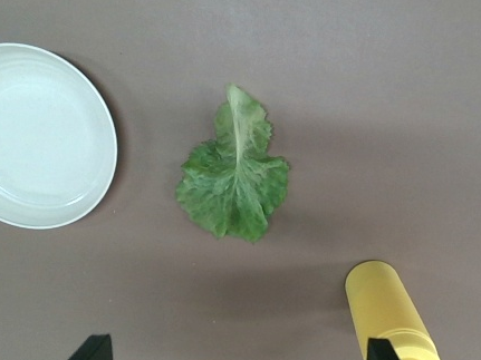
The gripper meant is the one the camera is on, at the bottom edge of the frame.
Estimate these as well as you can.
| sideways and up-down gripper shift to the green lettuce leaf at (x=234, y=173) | Left by 27 millimeters; up by 44 millimeters. |
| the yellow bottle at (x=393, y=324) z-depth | 374 millimeters. |
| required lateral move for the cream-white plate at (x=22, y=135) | Left. |
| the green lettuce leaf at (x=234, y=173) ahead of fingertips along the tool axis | 311 millimeters. |
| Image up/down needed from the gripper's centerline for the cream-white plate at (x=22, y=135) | Up. |
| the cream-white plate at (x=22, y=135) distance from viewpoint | 472 millimeters. |
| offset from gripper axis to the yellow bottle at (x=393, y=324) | Right by 118 millimeters; down by 81 millimeters. |
